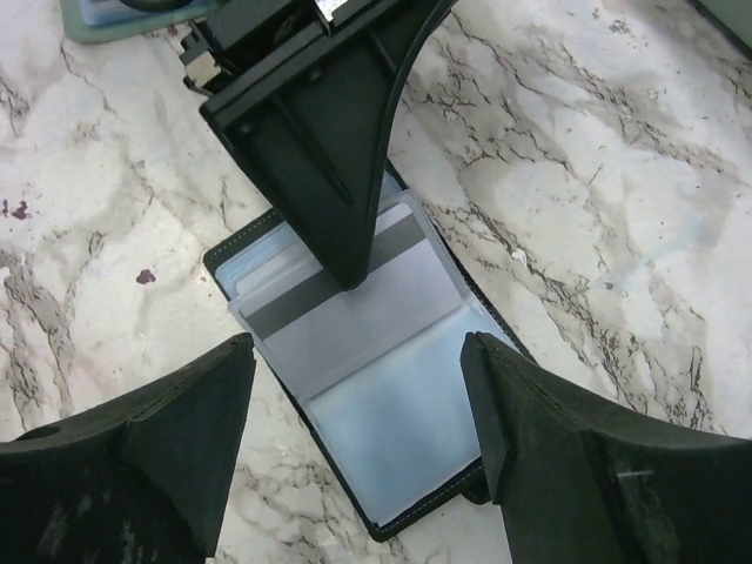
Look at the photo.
if the hand moves 10 cm straight ahead, does it still fall short of the grey-striped card at (288,308)
Format: JSON -> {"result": false}
Determine the left-right offset of the card holder at (400,435) from the fingertips. Report lengths in centimetres. Format: JSON Count left as positive. -> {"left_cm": -1.5}
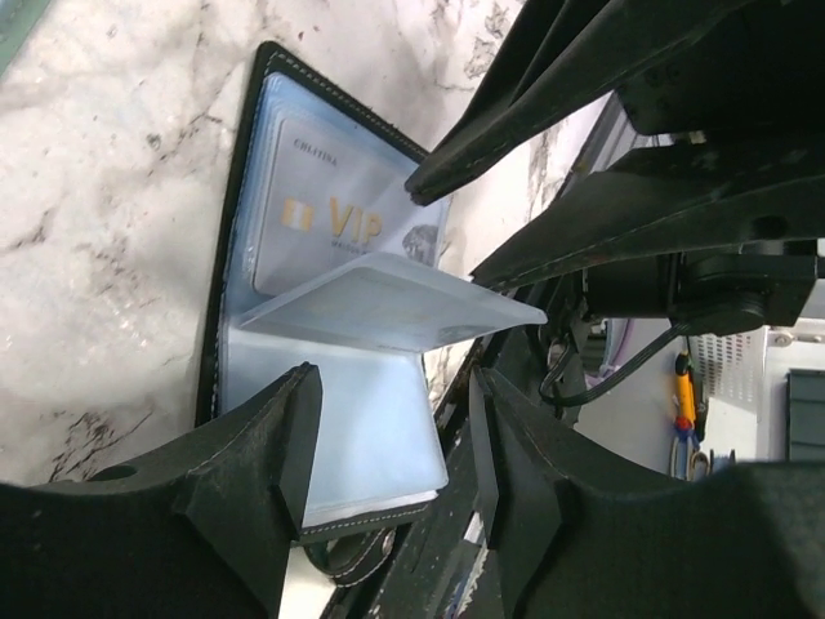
if the hand moves 2.3 cm straight ahead, does it still fall short of the pale blue card at (329,213)
Format: JSON -> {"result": true}
Determine the left-right offset of the pale blue card at (329,213) from the fingertips. Report lengths in centimetres. Format: JSON Count left as positive. -> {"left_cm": 2.3}
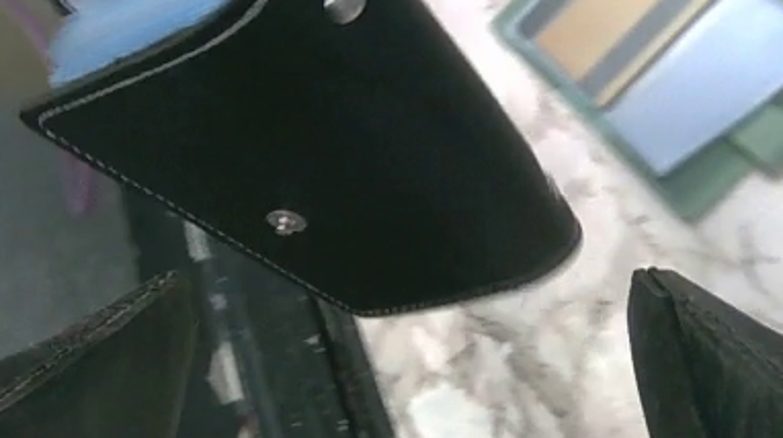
if the hand moves 16 cm straight ahead, does it still fall short of the flat teal sleeve at (679,44)
Format: JSON -> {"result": true}
Determine the left-right offset of the flat teal sleeve at (679,44) from the fingertips. Report lengths in centimetres. Format: JSON Count left as positive. -> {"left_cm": -11.5}
